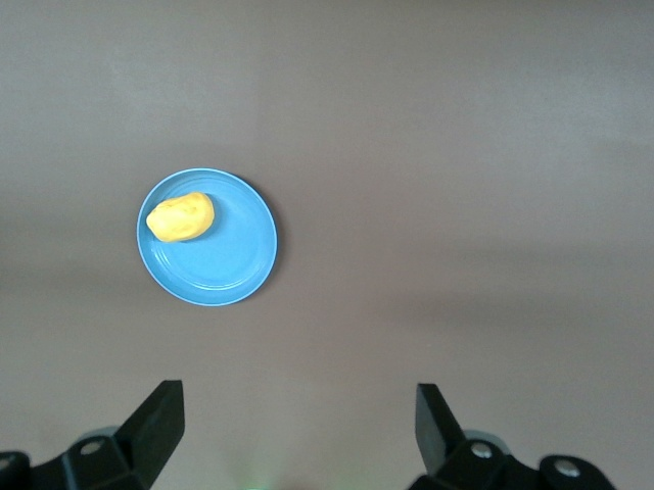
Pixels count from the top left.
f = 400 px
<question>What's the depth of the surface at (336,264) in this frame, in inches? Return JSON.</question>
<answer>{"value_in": 23.0}</answer>
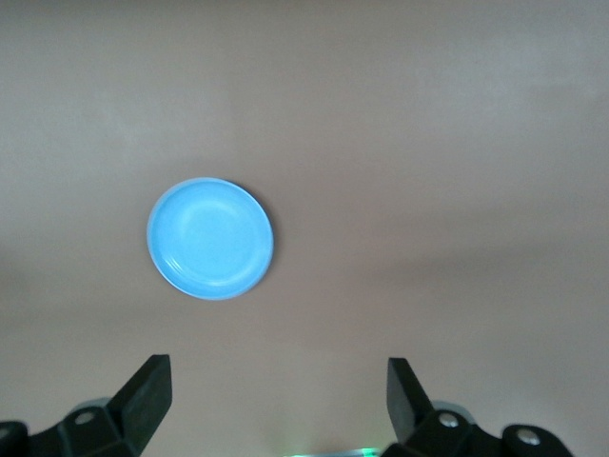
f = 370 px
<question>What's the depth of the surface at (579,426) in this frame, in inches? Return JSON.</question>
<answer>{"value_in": 27.4}</answer>
